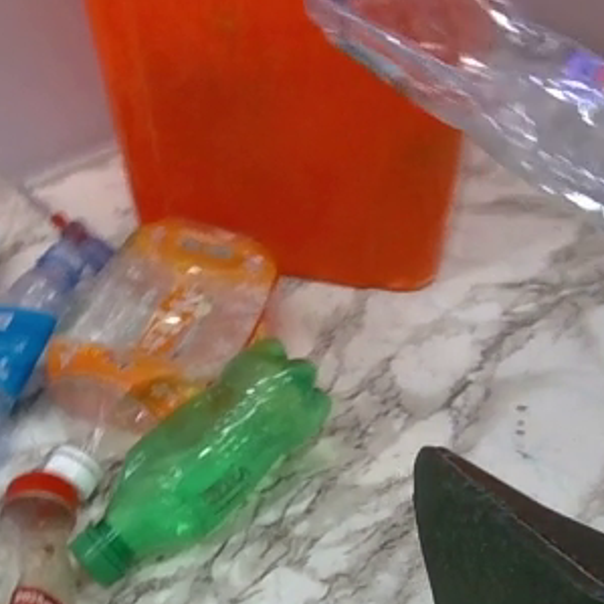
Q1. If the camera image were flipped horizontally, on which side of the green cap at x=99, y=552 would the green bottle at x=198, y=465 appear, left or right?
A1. left

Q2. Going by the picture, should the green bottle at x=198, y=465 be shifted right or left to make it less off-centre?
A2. right

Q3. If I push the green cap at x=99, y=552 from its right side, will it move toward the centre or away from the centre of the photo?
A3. away from the centre

